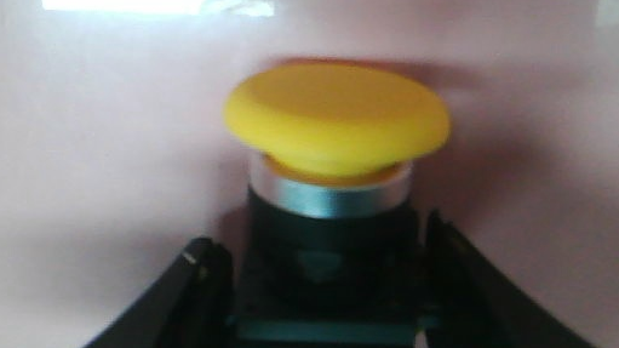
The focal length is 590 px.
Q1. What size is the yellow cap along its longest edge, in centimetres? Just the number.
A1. 3.8

